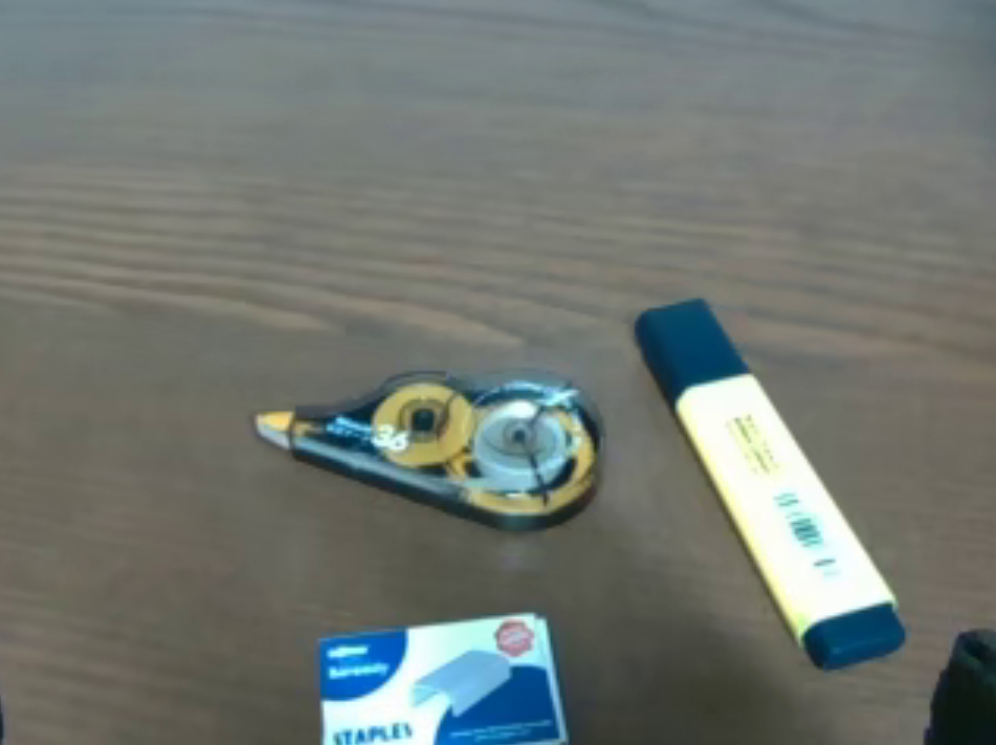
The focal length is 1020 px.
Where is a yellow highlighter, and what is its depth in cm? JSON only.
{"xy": [834, 595], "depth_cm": 23.9}
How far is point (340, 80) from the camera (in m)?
0.446
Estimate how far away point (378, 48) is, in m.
0.466
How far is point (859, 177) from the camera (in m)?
0.382
